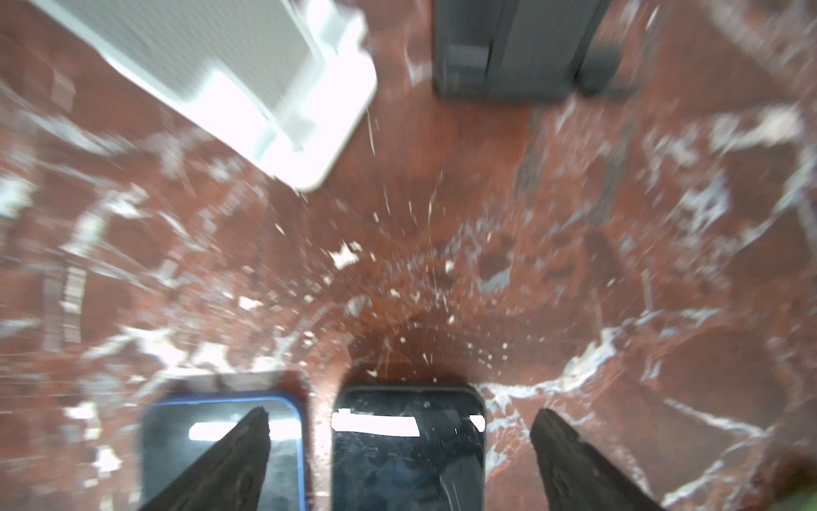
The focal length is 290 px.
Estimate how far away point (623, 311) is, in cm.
14.8
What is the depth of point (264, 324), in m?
0.139
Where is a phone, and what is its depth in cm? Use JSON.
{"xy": [407, 433], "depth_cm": 13.5}
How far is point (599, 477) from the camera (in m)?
0.066
